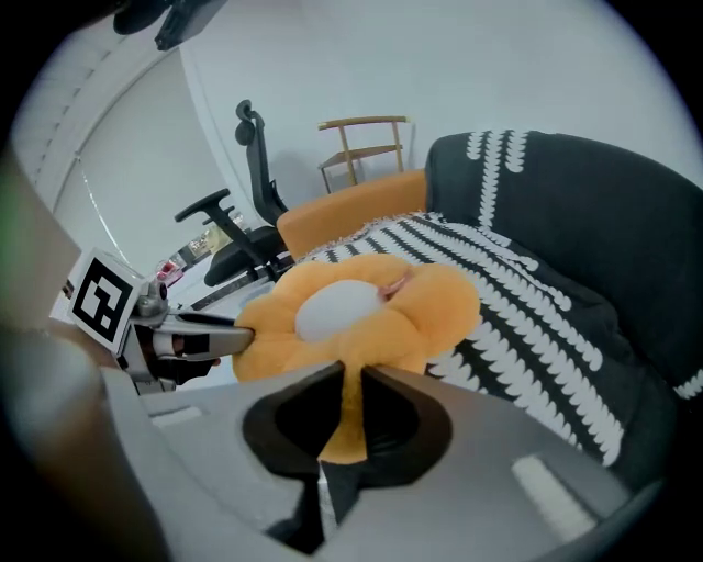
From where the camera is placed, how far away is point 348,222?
1.709 ft

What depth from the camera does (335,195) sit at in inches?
19.52

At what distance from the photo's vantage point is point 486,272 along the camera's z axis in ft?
0.866

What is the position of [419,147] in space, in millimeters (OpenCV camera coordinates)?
(273, -566, 567)

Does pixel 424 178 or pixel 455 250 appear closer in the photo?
pixel 455 250

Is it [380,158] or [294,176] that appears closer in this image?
[380,158]

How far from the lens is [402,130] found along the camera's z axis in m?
0.586

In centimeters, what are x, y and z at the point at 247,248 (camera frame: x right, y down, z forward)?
(-45.8, -14.3, 64.5)

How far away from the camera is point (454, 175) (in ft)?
1.333

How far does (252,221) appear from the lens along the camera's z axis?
1.120 meters

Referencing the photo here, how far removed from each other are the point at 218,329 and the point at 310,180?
125.5 centimetres

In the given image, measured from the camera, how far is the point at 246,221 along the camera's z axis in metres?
1.106

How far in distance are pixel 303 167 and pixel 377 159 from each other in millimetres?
519

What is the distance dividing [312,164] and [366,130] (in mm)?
435

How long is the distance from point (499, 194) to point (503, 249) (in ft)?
0.455

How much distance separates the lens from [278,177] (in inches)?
40.24

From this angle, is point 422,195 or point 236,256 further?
point 236,256

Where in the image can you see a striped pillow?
(528, 295)

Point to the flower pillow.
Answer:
(353, 312)
